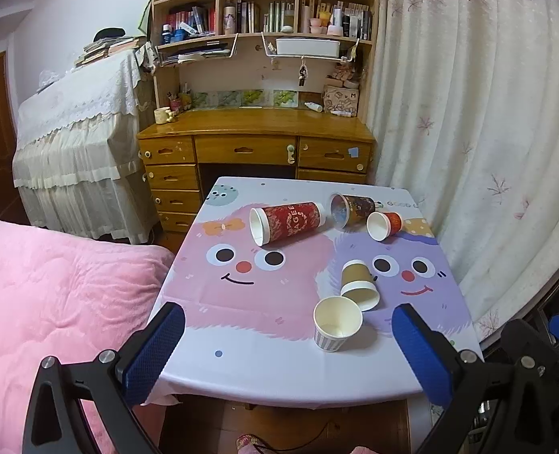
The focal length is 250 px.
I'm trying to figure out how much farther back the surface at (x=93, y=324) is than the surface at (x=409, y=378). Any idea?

18.9 cm

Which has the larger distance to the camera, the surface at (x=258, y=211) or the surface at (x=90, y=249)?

the surface at (x=90, y=249)

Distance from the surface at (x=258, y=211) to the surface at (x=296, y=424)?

92.6 cm

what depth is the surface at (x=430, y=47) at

53.4 cm

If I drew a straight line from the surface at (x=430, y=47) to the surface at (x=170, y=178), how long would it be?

147.1 cm

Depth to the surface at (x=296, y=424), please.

81.0 cm

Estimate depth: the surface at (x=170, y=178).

138.3 cm

